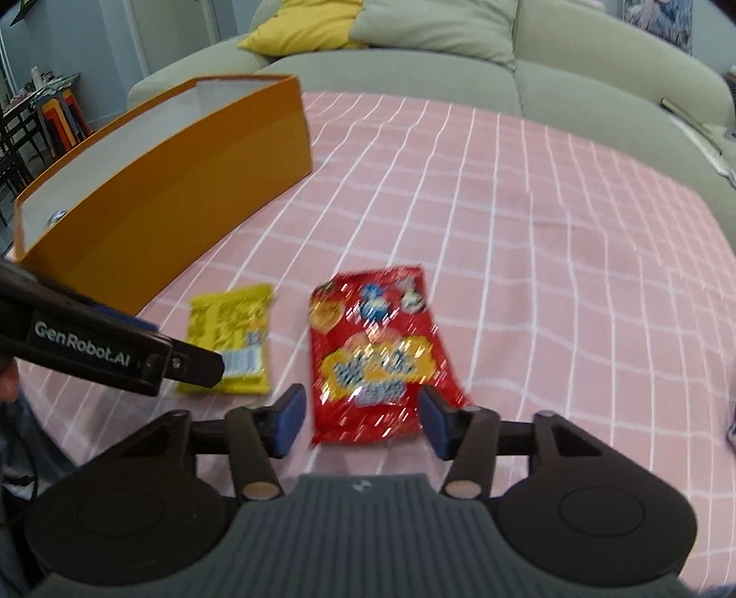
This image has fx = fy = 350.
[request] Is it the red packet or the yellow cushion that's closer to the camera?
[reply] The red packet.
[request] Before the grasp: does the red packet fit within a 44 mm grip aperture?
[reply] No.
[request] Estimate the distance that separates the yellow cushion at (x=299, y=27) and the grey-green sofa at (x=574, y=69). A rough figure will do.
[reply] 868 mm.
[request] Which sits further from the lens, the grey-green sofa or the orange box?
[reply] The grey-green sofa.
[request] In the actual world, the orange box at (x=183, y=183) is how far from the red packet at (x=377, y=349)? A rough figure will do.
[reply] 204 mm.
